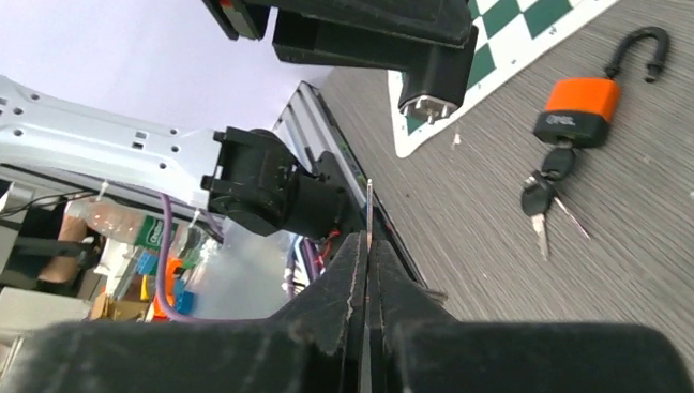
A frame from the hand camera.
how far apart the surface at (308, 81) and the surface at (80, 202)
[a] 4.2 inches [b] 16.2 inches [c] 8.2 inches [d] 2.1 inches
b
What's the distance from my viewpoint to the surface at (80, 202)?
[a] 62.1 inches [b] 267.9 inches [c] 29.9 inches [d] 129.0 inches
c
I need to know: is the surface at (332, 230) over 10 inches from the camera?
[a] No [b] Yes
b
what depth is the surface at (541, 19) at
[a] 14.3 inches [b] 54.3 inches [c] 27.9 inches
a
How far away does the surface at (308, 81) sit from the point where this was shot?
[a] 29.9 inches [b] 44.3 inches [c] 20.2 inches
a
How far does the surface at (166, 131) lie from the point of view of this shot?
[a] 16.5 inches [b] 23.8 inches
a
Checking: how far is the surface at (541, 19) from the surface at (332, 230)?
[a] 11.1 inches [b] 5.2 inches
a
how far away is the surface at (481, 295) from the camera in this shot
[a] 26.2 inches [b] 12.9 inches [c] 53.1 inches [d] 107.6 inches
b
